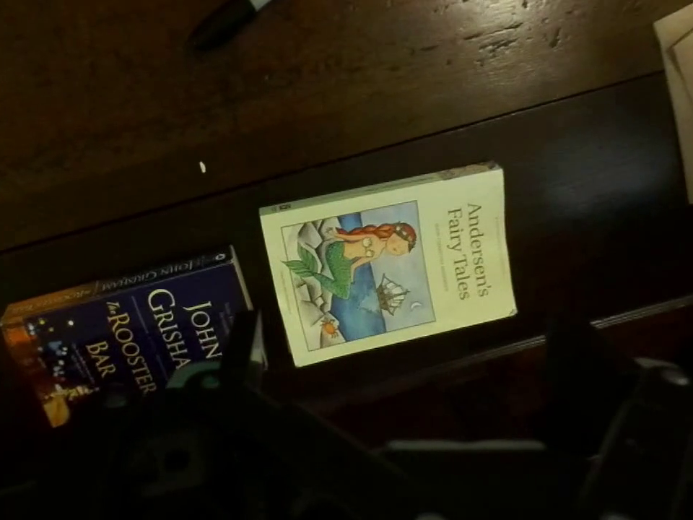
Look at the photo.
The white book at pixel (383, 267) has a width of 13 cm.
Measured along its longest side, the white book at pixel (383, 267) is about 20 cm.
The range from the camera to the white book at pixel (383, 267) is 43 cm.
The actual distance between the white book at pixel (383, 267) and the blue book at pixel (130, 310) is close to 20 cm.
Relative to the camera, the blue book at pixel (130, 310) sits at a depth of 41 cm.
